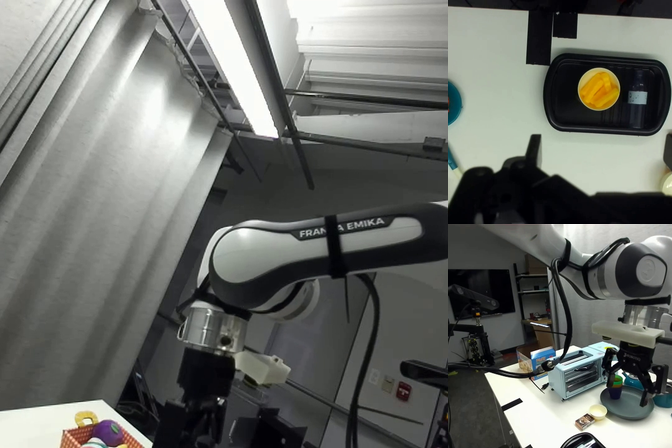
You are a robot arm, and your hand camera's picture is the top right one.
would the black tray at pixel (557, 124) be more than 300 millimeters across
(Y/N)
N
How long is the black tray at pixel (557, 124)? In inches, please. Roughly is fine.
10 inches
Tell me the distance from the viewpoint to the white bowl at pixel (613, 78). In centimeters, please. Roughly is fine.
45 centimeters
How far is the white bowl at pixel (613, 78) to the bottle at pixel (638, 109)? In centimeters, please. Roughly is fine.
9 centimeters
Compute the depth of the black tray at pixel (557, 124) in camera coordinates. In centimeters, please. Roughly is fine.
46 centimeters
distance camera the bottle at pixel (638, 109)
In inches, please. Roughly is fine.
19 inches
